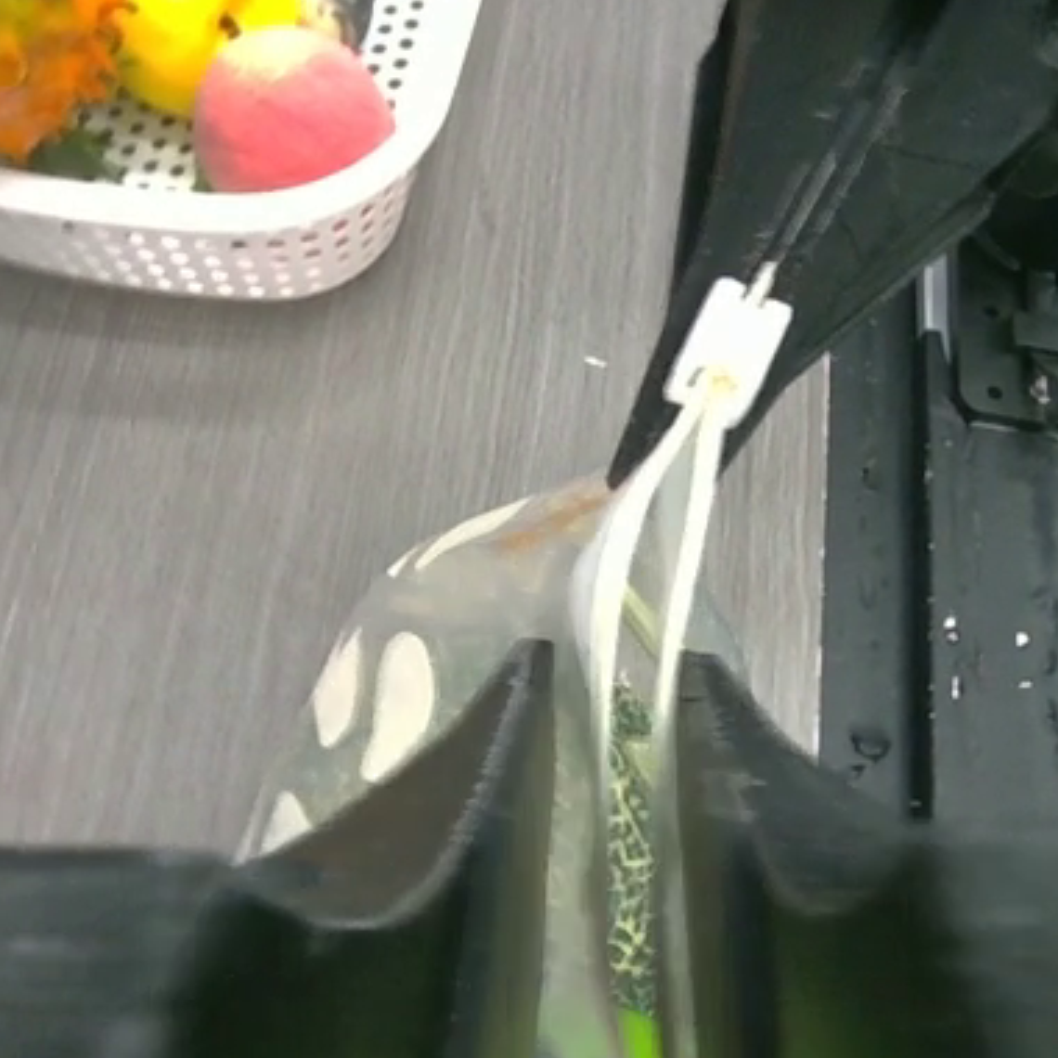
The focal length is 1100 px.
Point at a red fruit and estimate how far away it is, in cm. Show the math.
Position in the image: (290, 107)
Edge pixels: (193, 128), (374, 83)
Apparent size = sqrt((374 - 193)^2 + (128 - 83)^2) = 187 px
Physical size ≈ 6.5 cm
Depth = focal length * physical size / apparent size = 1100 * 6.5 / 187 = 38.2 cm
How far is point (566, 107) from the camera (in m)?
0.483
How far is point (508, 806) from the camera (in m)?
0.101
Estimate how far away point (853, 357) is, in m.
0.473
